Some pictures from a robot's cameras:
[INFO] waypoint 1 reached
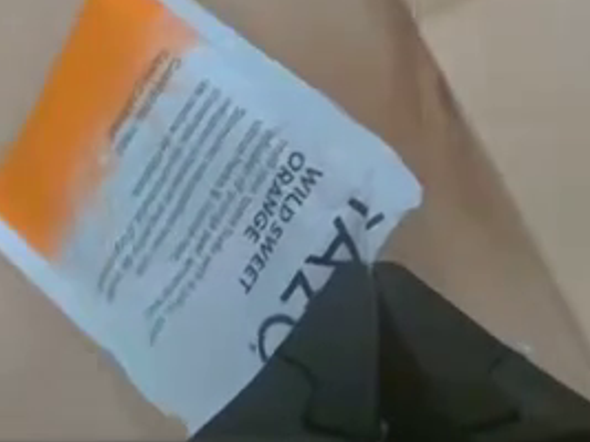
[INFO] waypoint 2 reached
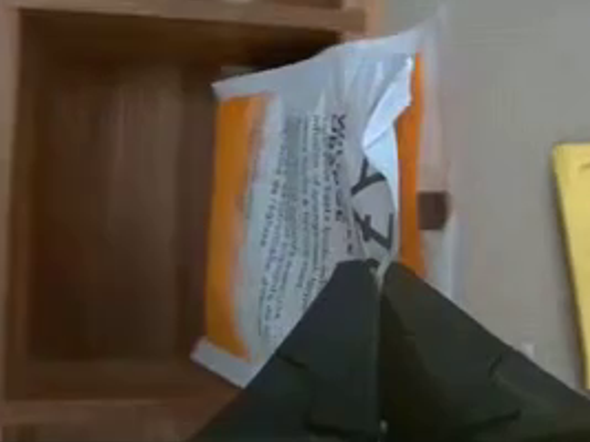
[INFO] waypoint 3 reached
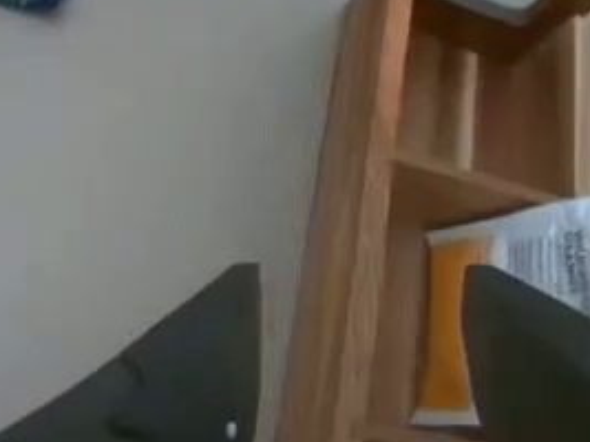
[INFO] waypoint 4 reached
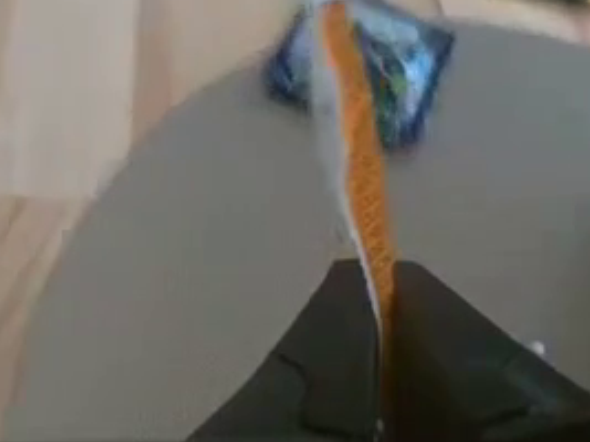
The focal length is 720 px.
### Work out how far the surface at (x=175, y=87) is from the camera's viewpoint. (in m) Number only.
0.264

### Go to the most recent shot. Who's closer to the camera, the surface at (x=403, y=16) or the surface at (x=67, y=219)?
surface at (x=67, y=219)

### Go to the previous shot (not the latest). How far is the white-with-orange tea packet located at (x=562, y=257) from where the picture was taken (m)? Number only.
0.204

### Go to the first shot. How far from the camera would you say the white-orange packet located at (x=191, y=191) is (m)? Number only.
0.125

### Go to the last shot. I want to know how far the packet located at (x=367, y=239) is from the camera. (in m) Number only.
0.102

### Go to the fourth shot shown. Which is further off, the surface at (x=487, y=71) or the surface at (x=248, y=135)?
surface at (x=487, y=71)

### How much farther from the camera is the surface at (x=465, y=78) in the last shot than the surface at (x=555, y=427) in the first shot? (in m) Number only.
0.244

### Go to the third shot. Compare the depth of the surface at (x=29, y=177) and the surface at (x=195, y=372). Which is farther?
surface at (x=29, y=177)

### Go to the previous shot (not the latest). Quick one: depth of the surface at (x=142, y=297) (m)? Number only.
0.222

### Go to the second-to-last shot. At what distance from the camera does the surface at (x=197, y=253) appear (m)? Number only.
0.232

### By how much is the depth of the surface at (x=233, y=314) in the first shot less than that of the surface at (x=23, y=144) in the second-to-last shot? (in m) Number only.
0.099

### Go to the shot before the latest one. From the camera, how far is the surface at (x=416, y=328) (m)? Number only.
0.239

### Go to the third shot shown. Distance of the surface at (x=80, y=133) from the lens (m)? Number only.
0.231

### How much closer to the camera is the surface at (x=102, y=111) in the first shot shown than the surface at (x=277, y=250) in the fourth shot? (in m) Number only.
0.103

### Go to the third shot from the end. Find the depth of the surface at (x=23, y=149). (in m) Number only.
0.142

